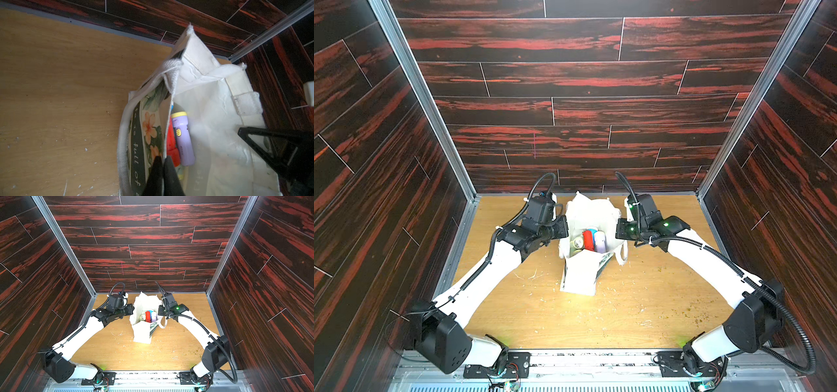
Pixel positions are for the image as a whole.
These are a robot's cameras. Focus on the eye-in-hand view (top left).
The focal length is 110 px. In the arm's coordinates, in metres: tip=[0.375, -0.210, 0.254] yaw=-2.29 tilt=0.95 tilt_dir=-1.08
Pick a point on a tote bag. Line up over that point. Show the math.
Tote bag: pixel (209, 118)
Spot straight below the gripper: (160, 160)
Gap right in the image ≈ 0.152 m
Gap up in the image ≈ 0.063 m
Image right, in the arm's axes = (cos(yaw), sin(yaw)) = (cos(-2.29), sin(-2.29)) = (-0.659, -0.752)
Image up, in the arm's axes = (-sin(yaw), cos(yaw)) = (0.752, -0.659)
Move = gap right * image right + gap up * image up = 0.152 * (-0.659, -0.752) + 0.063 * (0.752, -0.659) = (-0.053, -0.156) m
New position = tip + move = (0.375, -0.210) + (-0.053, -0.156) = (0.322, -0.366) m
Length of the move = sqrt((-0.053)^2 + (-0.156)^2) = 0.165 m
Lined up to begin with (within 0.02 m)? 0.165 >= 0.02, so no
